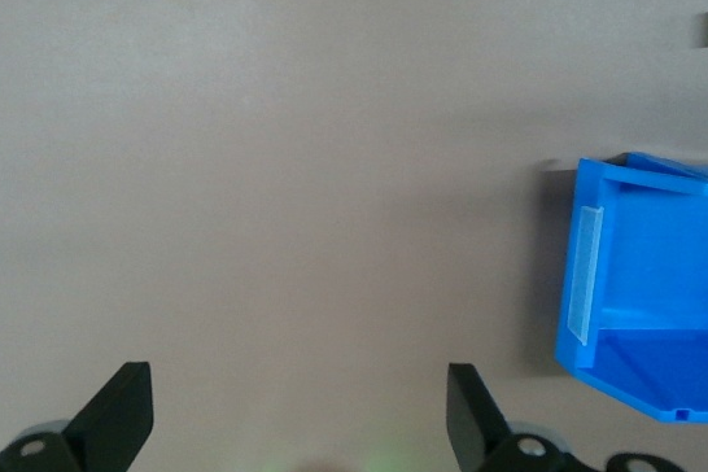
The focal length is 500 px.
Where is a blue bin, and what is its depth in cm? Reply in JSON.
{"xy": [652, 301], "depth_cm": 60.2}
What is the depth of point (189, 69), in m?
0.56
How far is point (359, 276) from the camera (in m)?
0.61
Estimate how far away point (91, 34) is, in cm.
55.1
